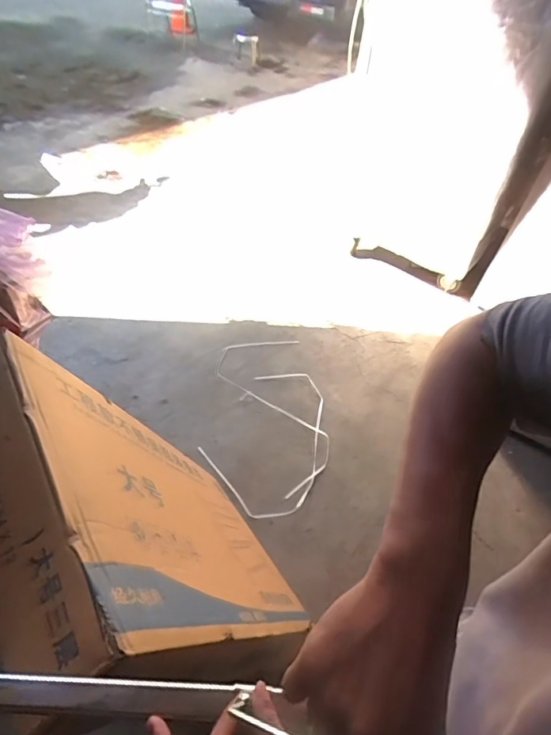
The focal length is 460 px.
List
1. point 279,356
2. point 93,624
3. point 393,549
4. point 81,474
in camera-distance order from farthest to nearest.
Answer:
point 279,356 > point 81,474 > point 93,624 > point 393,549

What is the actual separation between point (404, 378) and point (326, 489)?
2.235 feet

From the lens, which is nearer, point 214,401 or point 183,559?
point 183,559

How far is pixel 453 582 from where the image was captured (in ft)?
0.934

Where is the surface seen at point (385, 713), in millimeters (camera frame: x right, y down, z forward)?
(60, 187, 247)

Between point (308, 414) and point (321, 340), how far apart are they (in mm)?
429

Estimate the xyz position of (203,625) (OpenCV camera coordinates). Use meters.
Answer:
(-0.101, 0.359, 0.637)

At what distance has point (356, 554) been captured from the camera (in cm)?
142.8

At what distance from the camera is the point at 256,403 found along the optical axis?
185.0cm

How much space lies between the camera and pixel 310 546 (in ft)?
4.704

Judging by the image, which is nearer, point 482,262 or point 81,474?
point 81,474

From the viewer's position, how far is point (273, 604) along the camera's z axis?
1.011 metres

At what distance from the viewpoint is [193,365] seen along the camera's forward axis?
1.995 m

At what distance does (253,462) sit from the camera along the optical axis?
1699mm

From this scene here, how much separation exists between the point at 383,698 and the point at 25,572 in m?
0.450

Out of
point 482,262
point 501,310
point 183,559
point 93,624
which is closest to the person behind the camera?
point 501,310

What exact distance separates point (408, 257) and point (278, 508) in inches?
55.65

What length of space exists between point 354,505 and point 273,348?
2.621 ft

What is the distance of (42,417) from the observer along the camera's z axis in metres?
0.651

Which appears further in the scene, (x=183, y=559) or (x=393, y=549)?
(x=183, y=559)

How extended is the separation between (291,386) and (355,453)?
40.1cm

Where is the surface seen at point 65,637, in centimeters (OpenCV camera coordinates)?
(-21.9, 28.1, 47.8)

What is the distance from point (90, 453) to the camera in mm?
710
